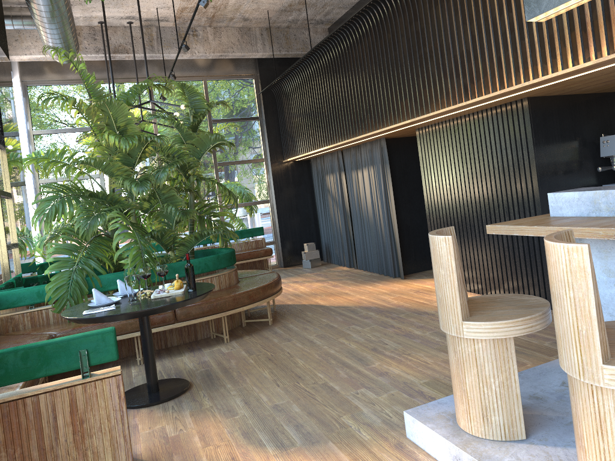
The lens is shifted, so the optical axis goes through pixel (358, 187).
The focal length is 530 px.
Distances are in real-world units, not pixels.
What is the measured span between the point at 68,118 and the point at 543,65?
26.3ft

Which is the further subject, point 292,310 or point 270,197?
point 270,197

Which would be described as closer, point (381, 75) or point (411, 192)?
point (381, 75)

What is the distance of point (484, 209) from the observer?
5.78 meters

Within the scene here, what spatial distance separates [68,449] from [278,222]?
304 inches

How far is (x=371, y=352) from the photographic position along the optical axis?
14.7 feet

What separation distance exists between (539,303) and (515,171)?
2.86 meters

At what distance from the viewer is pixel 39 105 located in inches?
349

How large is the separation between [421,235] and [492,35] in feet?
12.7

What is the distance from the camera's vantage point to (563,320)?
190cm

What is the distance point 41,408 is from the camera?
2515 mm

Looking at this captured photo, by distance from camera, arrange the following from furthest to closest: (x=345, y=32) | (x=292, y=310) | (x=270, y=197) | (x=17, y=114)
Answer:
(x=270, y=197) > (x=17, y=114) > (x=345, y=32) > (x=292, y=310)

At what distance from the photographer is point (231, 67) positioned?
10140 millimetres

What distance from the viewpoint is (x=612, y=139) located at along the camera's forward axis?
5.07 meters

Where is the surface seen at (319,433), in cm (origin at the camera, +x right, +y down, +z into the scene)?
(-22, 143, 310)

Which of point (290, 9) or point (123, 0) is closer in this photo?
point (123, 0)

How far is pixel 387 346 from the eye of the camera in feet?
15.0

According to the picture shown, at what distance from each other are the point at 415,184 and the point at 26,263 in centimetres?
501

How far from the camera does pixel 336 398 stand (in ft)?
11.8

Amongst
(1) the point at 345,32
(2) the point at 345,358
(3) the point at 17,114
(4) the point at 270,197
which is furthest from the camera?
(4) the point at 270,197

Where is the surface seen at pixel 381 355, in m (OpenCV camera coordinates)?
(0.19, 1.37, 4.35)

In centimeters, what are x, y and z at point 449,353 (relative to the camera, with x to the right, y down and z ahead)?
(46, 83, 267)

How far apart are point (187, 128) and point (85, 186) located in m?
3.87
